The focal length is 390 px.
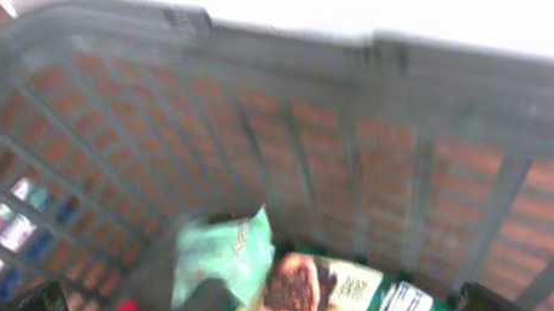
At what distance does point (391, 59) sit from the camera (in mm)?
163

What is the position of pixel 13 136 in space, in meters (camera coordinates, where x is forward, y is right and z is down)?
(0.278, -0.193, -0.014)

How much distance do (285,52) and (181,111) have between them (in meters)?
0.115

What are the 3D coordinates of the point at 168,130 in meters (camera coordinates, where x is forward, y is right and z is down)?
(0.313, -0.088, -0.020)

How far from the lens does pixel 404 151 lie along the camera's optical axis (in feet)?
0.620

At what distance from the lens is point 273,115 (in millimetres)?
224

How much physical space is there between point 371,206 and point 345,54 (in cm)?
10.9

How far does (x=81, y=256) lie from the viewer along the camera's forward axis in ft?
1.157

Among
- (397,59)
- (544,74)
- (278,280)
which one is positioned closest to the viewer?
(544,74)

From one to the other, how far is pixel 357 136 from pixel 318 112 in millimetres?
23

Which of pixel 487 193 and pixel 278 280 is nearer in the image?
pixel 487 193

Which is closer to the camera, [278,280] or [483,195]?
[483,195]

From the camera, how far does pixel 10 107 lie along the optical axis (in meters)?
0.270

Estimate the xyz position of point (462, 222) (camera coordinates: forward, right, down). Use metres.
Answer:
(0.209, 0.098, 0.035)

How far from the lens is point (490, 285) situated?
24.5cm

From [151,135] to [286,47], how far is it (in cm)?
18.5

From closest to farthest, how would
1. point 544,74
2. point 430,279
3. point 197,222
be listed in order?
point 544,74 → point 430,279 → point 197,222

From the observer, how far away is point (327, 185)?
255 mm

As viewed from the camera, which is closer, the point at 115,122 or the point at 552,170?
the point at 552,170

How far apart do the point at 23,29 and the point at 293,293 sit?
0.906 feet

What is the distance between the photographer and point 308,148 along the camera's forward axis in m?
0.233

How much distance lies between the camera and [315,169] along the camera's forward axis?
24.6cm

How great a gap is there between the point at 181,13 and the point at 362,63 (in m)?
0.111
